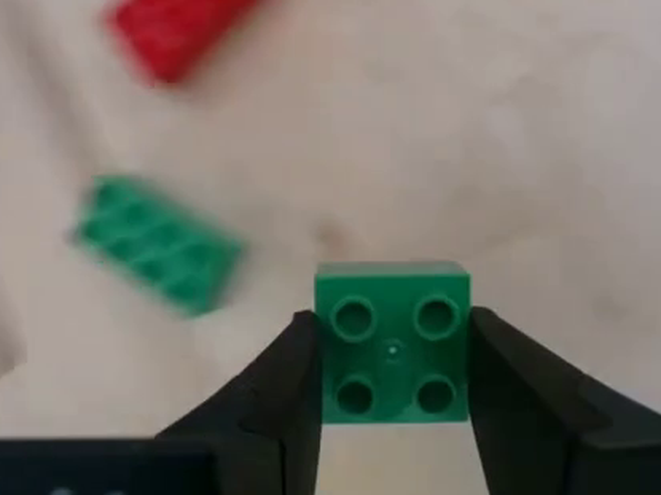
[INFO] gripper opening for the green block seen at <150, 236>: 0.033 m.
[INFO] longest side of the green block seen at <150, 236>: 0.066 m.
[INFO] the green block seen at <150, 236> observed depth: 0.198 m.
